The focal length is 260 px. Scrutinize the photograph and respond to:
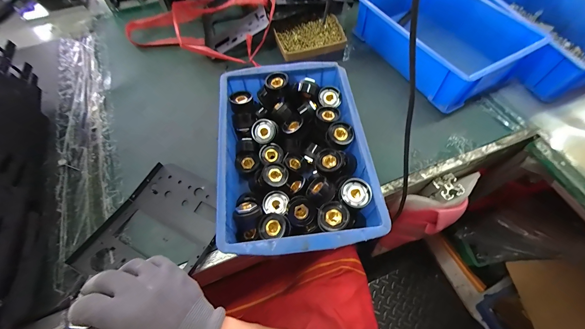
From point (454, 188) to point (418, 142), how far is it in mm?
98

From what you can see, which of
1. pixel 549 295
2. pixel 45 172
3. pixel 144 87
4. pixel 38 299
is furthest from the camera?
pixel 549 295

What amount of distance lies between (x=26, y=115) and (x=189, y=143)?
0.825 ft

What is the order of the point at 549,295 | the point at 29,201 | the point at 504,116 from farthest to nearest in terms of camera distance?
1. the point at 549,295
2. the point at 504,116
3. the point at 29,201

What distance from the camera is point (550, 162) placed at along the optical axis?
0.44 m

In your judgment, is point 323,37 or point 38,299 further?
point 323,37

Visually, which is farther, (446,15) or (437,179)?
(446,15)

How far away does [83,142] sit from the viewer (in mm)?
461

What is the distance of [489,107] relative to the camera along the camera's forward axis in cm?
48.7

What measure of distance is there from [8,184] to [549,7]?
1.05 meters

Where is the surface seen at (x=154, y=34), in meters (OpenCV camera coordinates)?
(-0.332, -0.314, 0.615)

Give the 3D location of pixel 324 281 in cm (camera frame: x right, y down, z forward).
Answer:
(6.4, 23.6, 51.7)

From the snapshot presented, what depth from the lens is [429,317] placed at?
0.97m

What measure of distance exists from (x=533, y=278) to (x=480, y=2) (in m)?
0.75

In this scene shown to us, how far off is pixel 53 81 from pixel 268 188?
1.666 ft

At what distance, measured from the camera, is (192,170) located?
0.47 metres

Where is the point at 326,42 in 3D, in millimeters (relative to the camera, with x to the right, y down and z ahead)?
(71, -253, 531)

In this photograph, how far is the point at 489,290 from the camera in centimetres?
93.2

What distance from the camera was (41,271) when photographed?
35.1cm

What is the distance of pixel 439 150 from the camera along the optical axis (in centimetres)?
44.6

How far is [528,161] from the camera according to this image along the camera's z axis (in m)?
0.49

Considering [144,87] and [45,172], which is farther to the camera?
[144,87]

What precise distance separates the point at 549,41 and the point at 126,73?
0.79 metres
